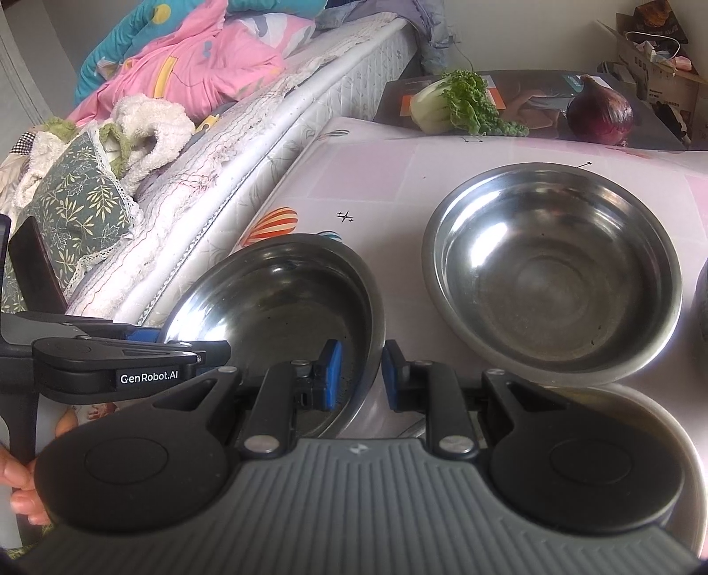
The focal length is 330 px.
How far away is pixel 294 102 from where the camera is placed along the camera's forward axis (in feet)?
1.74

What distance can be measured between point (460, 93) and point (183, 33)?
0.59m

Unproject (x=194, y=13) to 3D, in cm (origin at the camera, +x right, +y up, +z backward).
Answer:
(-36.1, 56.5, -49.0)

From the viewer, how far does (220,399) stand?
0.233ft

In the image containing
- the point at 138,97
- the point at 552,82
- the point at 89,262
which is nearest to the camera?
the point at 89,262

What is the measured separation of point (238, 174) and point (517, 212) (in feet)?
1.24

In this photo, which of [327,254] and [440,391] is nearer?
[440,391]

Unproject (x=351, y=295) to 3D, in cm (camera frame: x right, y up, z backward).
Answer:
(-0.4, -1.4, -18.4)

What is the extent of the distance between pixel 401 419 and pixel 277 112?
1.660 feet

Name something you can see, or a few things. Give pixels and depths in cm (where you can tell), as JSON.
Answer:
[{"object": "onion", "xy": [599, 111], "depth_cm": 29.8}, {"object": "steel basin", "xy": [641, 425]}]

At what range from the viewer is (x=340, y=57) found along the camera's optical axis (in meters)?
0.67

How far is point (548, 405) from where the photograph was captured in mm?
67

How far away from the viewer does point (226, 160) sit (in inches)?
16.31

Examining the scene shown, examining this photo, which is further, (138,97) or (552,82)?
(552,82)

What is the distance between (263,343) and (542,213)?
0.21 m

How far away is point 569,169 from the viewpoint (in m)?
0.20

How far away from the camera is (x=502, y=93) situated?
1.640 ft

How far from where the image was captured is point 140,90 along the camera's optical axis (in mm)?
475
